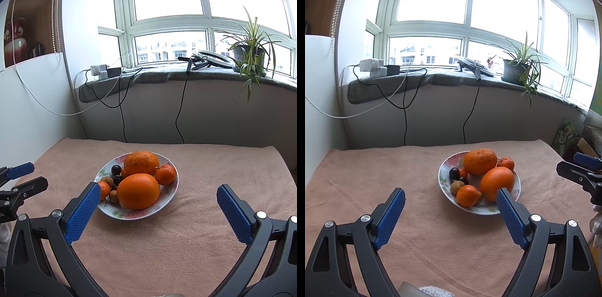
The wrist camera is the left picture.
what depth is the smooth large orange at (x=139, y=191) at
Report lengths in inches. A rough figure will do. 9
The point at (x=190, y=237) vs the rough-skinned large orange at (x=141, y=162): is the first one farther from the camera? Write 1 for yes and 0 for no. 0
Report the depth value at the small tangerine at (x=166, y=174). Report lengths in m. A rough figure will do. 0.25
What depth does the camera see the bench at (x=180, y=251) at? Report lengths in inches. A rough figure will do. 7
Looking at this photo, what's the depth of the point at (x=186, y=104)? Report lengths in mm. 461
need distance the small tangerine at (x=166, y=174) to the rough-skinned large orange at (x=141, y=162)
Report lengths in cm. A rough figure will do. 5
